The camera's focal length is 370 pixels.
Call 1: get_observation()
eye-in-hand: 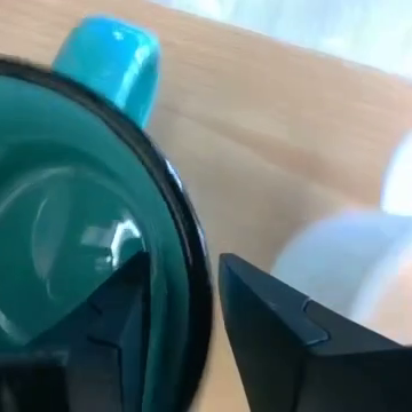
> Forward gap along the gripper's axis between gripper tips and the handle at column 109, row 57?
2.6 cm or so.
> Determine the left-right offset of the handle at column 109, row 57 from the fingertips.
That's 2.6 cm left.
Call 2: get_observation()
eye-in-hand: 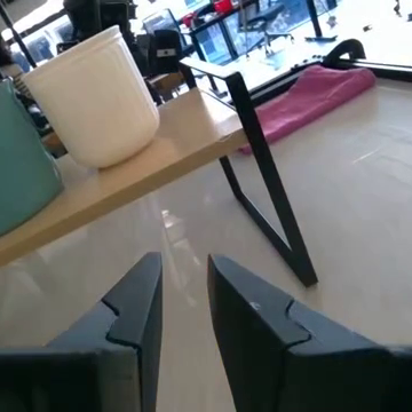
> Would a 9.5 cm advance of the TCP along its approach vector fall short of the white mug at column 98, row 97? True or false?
true
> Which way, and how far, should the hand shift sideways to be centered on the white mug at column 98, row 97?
Close to 5.4 cm left.
